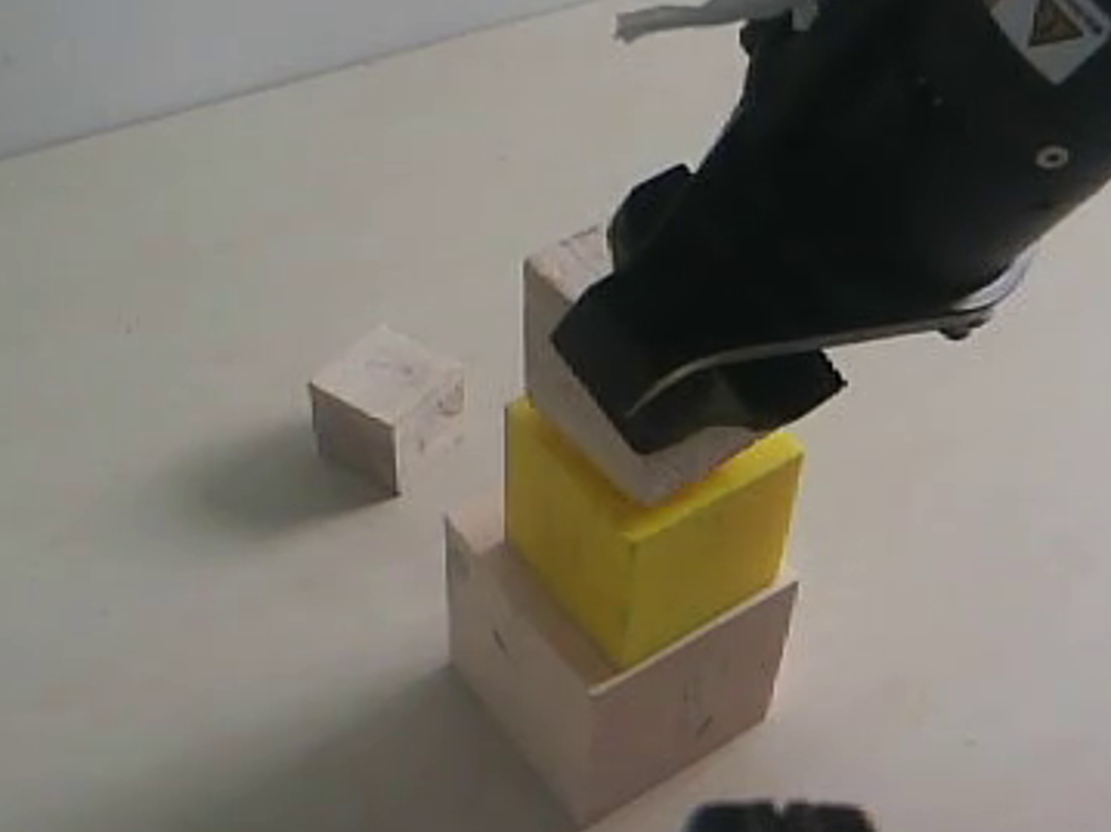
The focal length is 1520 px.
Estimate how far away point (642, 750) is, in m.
0.479
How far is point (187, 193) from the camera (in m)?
0.668
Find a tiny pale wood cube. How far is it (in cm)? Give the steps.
Position in the image: (388, 403)
Endpoints: (331, 461), (433, 353)
Apparent size = sqrt((433 - 331)^2 + (461 - 353)^2) = 149 px
Physical size ≈ 5.6 cm
Distance from the camera = focal length * physical size / apparent size = 1520 * 5.6 / 149 = 57.1 cm
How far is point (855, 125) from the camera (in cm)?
29.8
